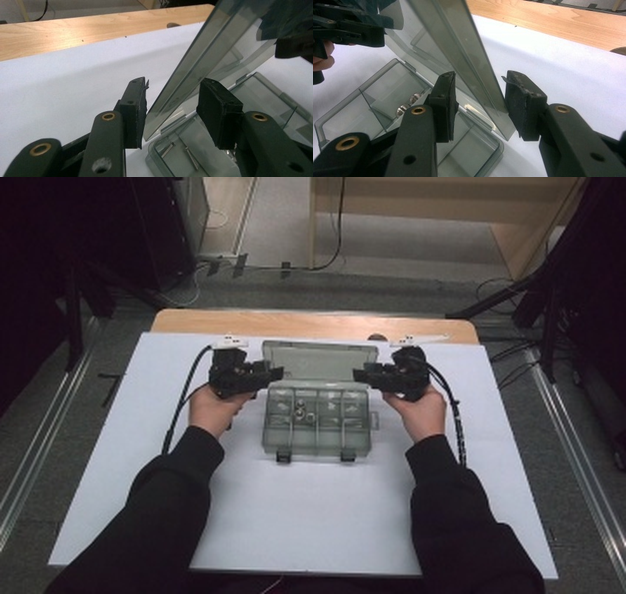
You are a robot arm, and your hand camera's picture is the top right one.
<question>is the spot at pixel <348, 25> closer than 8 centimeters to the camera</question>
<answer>no</answer>
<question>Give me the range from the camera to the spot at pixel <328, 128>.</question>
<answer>roughly 21.0 centimeters</answer>
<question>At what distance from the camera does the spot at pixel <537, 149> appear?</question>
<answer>roughly 15.4 centimeters</answer>
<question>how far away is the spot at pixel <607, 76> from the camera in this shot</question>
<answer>roughly 17.4 centimeters</answer>
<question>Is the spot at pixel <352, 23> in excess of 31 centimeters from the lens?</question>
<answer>no</answer>
